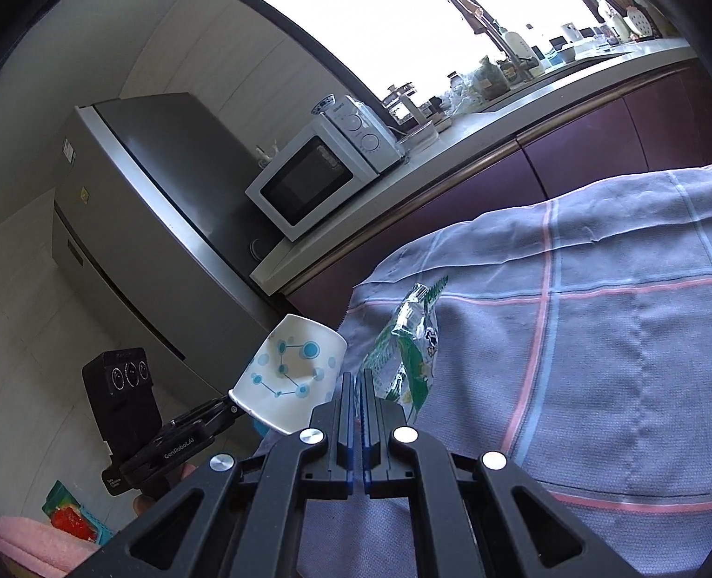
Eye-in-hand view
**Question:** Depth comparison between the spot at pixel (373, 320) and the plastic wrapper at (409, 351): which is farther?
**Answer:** The spot at pixel (373, 320) is deeper.

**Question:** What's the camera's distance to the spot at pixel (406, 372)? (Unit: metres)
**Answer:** It's roughly 0.135 m from the lens.

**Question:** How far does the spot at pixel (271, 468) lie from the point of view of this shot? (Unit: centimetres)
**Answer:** The depth is 6.1 cm.

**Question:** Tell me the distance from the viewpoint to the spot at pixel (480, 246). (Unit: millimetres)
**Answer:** Its depth is about 300 mm.

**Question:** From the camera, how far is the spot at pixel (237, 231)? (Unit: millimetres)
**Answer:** The camera is 841 mm from the spot at pixel (237, 231).

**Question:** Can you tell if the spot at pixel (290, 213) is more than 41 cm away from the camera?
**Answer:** yes

